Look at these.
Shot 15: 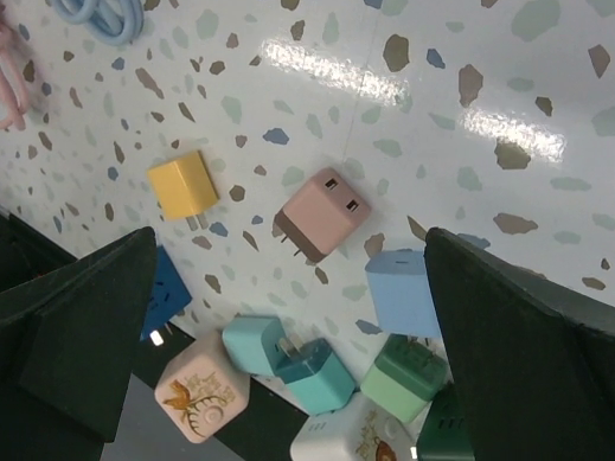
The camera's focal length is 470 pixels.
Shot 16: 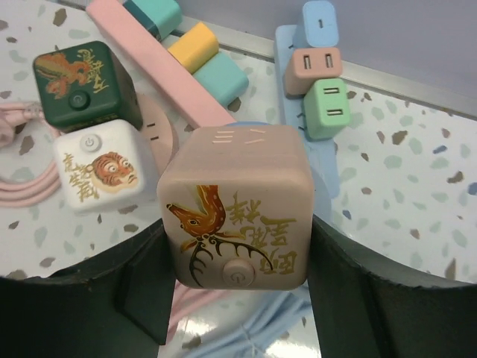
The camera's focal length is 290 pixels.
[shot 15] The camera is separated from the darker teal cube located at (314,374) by 33.2 cm.
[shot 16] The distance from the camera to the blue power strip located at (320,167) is 27.2 cm.
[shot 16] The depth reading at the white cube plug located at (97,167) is 20.1 cm.
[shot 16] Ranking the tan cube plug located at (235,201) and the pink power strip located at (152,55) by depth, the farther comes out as the pink power strip.
